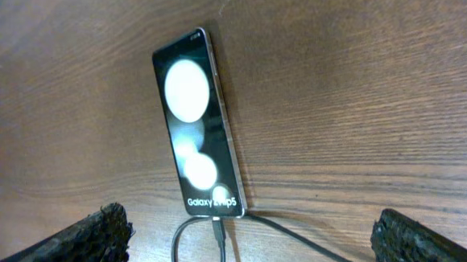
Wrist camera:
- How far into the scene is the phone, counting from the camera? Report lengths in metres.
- The phone sits about 0.232 m away.
